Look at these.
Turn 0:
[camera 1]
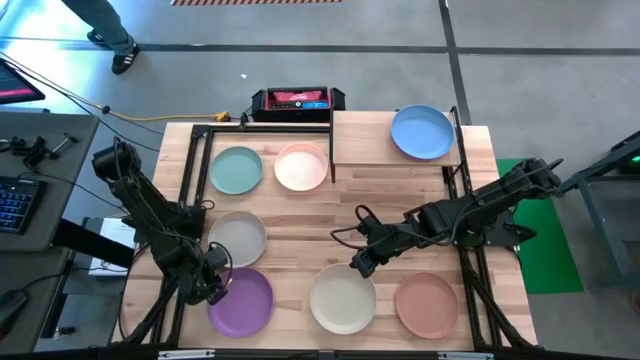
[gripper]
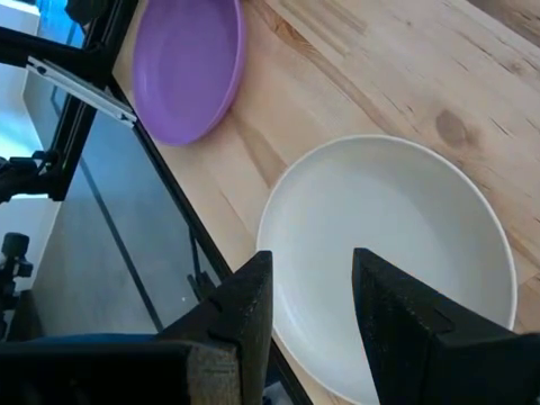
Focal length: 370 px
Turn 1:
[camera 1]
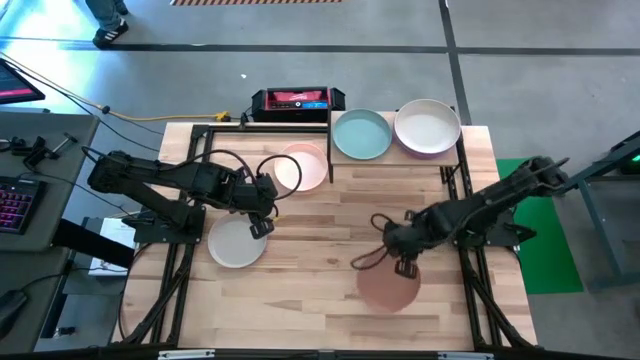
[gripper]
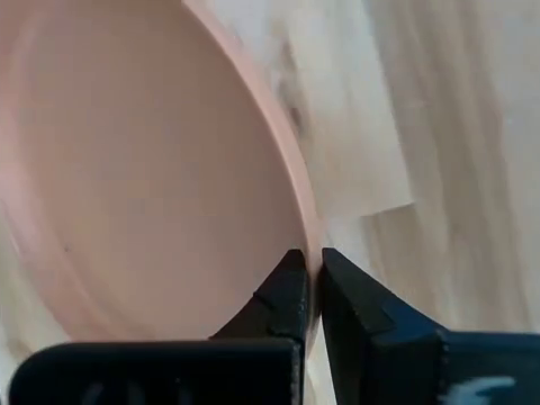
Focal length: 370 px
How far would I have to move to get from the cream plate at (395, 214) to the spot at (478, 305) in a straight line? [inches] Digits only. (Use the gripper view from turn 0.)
3

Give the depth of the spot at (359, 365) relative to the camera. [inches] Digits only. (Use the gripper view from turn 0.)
11

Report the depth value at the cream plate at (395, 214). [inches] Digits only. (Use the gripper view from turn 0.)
11

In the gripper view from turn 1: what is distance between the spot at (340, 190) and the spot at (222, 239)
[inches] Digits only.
4

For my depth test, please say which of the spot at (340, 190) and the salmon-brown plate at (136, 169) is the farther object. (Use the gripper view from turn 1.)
spot at (340, 190)

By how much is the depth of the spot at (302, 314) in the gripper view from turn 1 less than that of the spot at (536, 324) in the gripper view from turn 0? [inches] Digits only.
6

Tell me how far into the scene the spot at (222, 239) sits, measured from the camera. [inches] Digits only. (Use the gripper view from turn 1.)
5

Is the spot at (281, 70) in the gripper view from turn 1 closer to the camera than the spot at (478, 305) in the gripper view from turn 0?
yes

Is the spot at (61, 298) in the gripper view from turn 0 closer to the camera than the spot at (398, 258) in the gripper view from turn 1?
no

